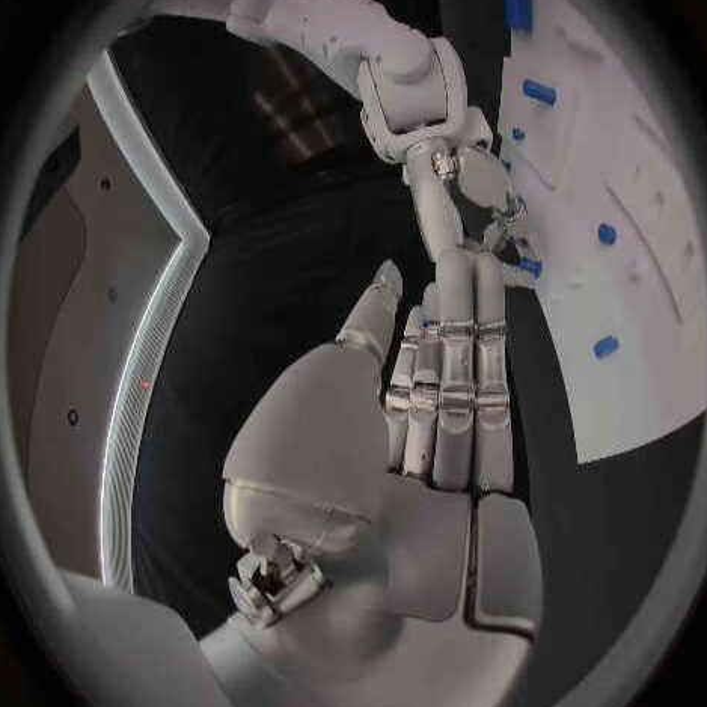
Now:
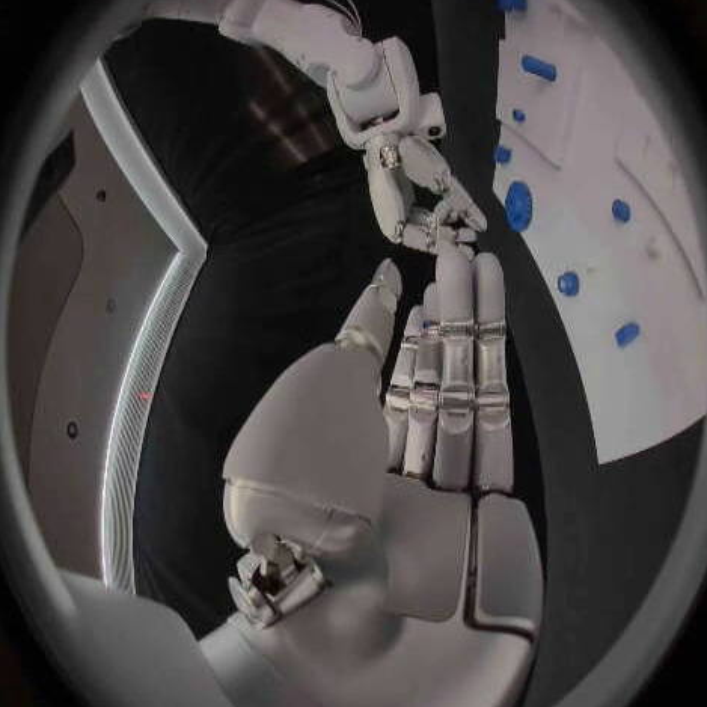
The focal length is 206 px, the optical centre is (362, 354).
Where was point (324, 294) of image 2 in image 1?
[325, 291]
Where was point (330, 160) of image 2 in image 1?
[335, 157]
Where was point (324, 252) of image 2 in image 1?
[326, 249]
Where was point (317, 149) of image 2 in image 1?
[322, 145]
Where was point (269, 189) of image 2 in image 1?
[271, 183]
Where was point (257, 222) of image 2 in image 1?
[259, 215]
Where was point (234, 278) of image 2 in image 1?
[235, 271]
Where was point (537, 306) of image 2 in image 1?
[527, 315]
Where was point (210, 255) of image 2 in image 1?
[212, 247]
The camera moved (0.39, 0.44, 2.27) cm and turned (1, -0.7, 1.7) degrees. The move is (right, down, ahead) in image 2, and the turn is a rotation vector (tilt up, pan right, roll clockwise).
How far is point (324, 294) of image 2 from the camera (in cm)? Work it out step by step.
Match in image 1: (325, 291)
Lens distortion: too large to triangulate
Estimated depth: about 83.8 cm
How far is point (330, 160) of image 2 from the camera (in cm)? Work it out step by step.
Match in image 1: (335, 157)
Lens distortion: small
With the camera's turn undone = (335, 157) rotated by (-1, 0.7, -1.7) degrees = (332, 165)
Disparity in y = 165 - 160 = 5 px, too small to triangulate
Estimated depth: about 111.0 cm
